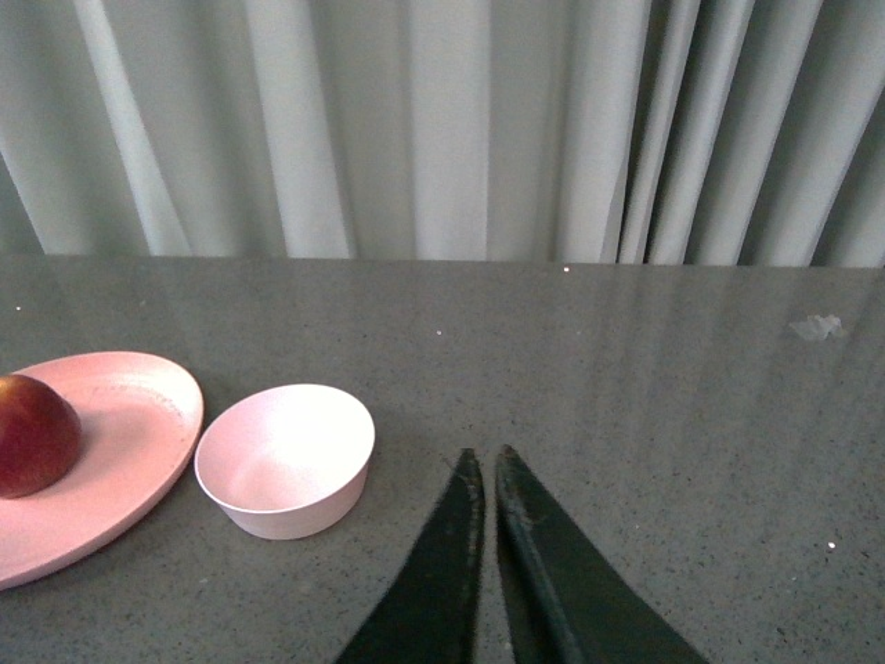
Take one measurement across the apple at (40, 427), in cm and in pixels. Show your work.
True size ≈ 7.7 cm
Edge pixels: (40, 381), (40, 489)
Size in the image = 489 − 381 = 108 px
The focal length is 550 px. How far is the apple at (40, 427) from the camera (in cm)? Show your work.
Distance = focal length × true size / size in the image = 550 × 7.7 / 108 = 39.2 cm
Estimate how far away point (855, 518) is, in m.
0.38
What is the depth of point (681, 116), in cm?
59.2
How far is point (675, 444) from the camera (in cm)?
43.7
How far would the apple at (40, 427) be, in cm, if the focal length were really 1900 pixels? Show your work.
Distance = focal length × true size / size in the image = 1900 × 7.7 / 108 = 135.5 cm
